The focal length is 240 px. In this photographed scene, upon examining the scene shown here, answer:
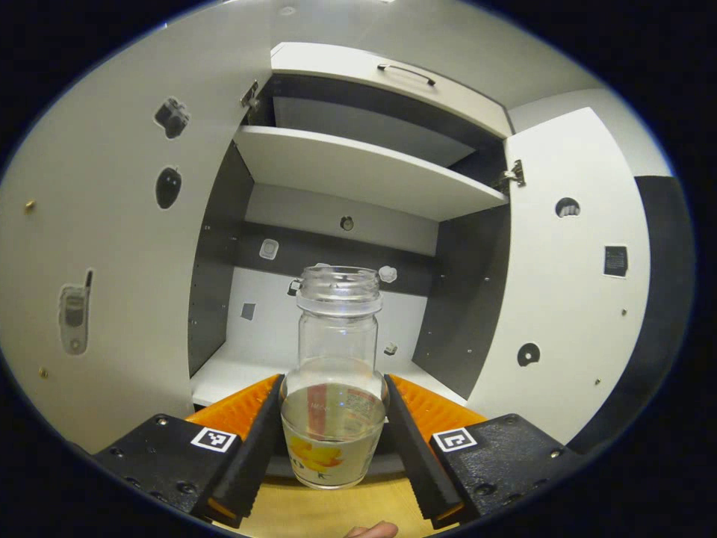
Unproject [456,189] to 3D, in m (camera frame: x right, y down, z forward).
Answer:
(0.177, -0.159, 0.378)

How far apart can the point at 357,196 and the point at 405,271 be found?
23.0cm

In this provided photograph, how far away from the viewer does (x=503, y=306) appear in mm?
329

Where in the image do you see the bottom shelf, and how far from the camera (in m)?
(224, 373), 0.331 m

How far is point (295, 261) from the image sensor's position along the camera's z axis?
20.07 inches

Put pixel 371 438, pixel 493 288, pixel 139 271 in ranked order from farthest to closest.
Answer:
pixel 493 288 → pixel 139 271 → pixel 371 438

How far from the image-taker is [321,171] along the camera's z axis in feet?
1.316

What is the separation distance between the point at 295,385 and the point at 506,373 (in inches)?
12.81

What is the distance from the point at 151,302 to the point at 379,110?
0.494 m

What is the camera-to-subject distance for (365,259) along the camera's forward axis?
1.800 feet

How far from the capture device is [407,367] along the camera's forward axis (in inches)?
21.15

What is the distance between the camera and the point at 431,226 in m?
0.594

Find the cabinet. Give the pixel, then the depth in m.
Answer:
(366, 172), 0.381 m

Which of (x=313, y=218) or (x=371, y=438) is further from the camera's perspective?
(x=313, y=218)

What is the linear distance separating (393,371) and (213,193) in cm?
54.1

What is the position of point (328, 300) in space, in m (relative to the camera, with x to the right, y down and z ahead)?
(-0.012, 0.015, 0.097)

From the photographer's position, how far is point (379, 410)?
103 millimetres

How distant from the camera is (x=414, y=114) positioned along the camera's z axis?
1.177ft

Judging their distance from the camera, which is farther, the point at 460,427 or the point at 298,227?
the point at 298,227
